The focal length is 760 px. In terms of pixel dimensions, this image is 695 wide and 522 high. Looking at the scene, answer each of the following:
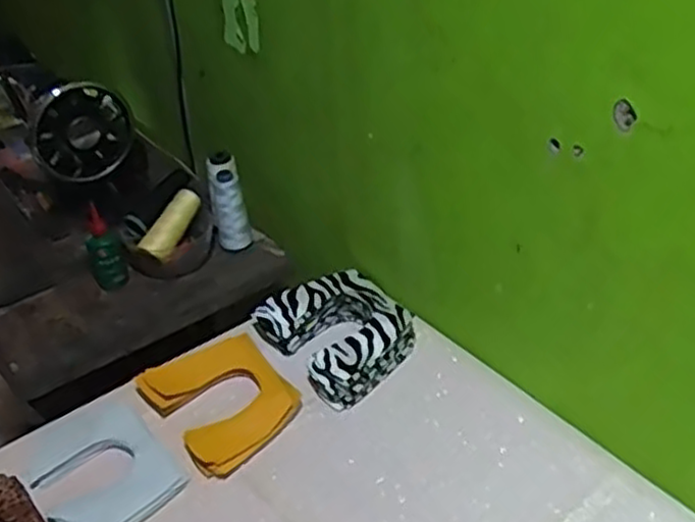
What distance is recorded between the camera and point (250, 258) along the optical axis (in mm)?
1085

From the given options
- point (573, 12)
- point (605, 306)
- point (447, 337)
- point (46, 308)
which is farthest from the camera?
point (46, 308)

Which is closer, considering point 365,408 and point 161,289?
point 365,408

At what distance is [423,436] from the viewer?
776 mm

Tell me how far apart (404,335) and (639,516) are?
0.296 m

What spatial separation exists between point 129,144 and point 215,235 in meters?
0.185

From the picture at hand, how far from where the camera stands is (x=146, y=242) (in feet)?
3.382

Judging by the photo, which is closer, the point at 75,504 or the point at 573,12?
the point at 573,12

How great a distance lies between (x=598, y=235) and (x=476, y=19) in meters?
0.217

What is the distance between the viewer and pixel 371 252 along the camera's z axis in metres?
0.970

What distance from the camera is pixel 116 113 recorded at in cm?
108.0

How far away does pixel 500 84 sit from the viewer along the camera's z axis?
2.170 feet

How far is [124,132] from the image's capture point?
1.068 m

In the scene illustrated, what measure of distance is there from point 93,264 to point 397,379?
17.68 inches

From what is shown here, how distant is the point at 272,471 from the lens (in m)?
0.756

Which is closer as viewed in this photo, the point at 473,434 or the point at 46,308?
the point at 473,434

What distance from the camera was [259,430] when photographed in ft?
2.543

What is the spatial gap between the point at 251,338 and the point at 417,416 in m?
0.212

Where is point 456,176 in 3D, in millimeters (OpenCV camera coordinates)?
(111, -86, 778)

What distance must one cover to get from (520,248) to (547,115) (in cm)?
14.5

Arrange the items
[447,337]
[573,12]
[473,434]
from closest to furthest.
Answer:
[573,12] < [473,434] < [447,337]

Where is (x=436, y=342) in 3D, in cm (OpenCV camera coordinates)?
(10.3, 9.3, 87.8)

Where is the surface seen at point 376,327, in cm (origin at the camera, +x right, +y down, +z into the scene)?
(3.2, 7.4, 84.1)
